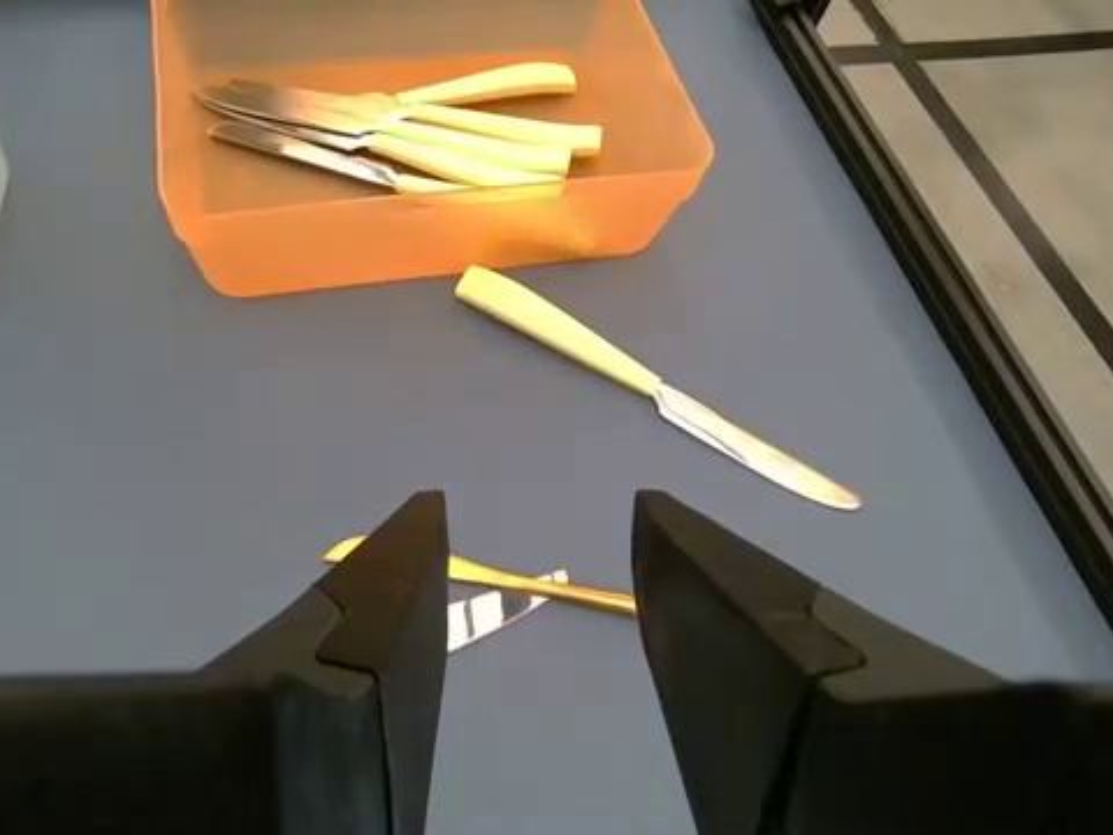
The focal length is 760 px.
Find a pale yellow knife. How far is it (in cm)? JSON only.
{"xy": [488, 291], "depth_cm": 36.9}
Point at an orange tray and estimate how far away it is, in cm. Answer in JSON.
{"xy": [291, 230], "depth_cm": 32.8}
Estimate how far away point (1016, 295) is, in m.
1.55
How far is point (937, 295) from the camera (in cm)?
41.0
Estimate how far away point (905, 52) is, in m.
1.94
